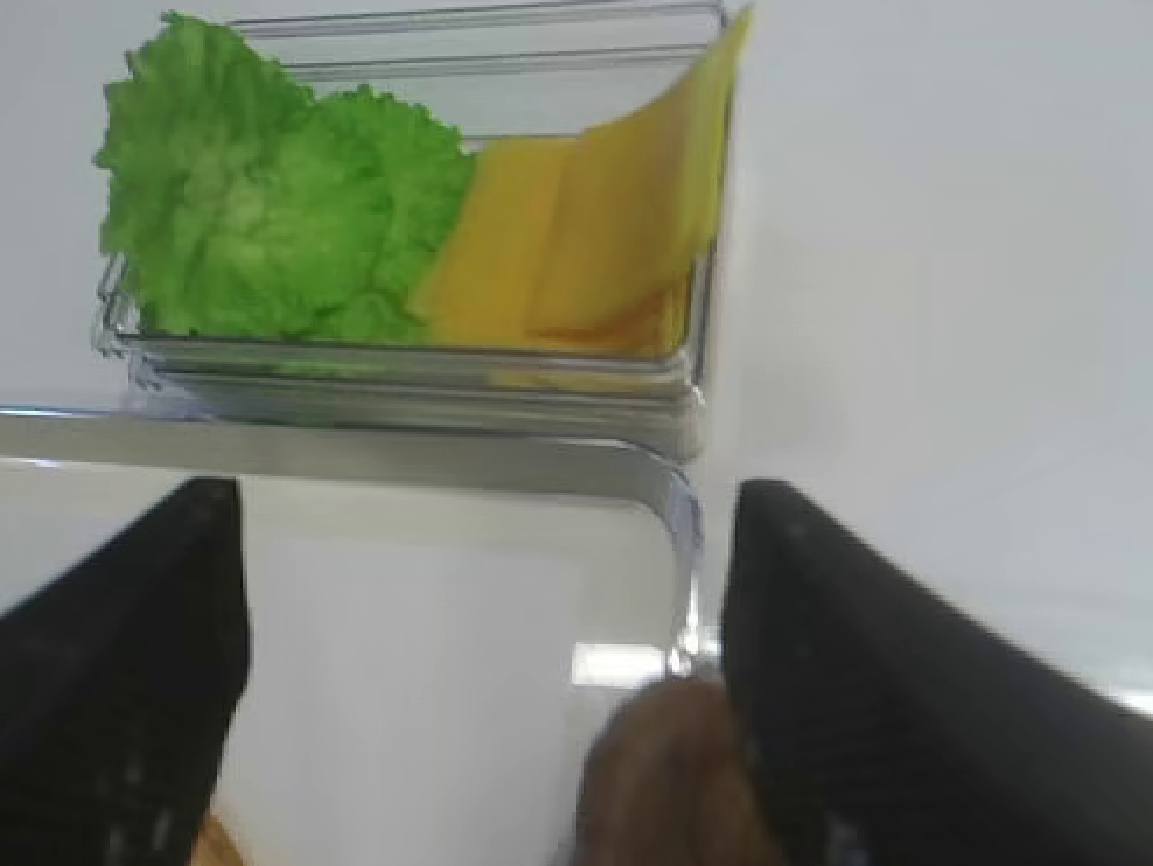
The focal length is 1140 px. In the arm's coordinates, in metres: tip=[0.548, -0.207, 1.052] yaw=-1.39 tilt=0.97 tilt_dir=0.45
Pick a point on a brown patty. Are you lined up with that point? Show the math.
Brown patty: pixel (671, 818)
Spot straight below the gripper: (742, 796)
Offset right in the image ≈ -0.015 m
Offset up in the image ≈ -0.004 m
Image right, in the arm's axes = (cos(yaw), sin(yaw)) = (cos(-1.39), sin(-1.39)) = (0.180, -0.984)
Image up, in the arm's axes = (-sin(yaw), cos(yaw)) = (0.984, 0.180)
Move = offset right · image right + offset up · image up = -0.015 · (0.180, -0.984) + (-0.004) · (0.984, 0.180) = (-0.007, 0.014) m
New position = tip + move = (0.548, -0.207) + (-0.007, 0.014) = (0.541, -0.193) m
Distance to move = √((-0.007)² + 0.014²) = 0.016 m
Lined up (within 0.02 m)? 0.016 < 0.02, so yes
